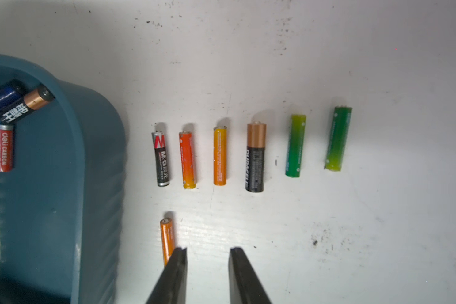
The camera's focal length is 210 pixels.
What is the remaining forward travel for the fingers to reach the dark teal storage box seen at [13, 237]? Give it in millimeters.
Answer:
82mm
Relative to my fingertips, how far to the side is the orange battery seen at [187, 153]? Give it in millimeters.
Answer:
left 13mm
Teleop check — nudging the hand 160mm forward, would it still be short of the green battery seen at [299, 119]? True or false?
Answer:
false
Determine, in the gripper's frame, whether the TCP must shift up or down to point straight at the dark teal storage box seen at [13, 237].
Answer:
down
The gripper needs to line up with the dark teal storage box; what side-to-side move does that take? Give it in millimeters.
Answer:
left 192mm
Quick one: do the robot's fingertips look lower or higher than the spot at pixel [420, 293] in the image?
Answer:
higher
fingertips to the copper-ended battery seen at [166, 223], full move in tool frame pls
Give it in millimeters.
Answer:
left 30mm, down 46mm, forward 63mm
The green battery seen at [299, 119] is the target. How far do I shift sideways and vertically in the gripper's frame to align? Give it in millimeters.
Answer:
right 68mm, up 36mm
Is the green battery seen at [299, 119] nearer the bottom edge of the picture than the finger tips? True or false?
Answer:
false
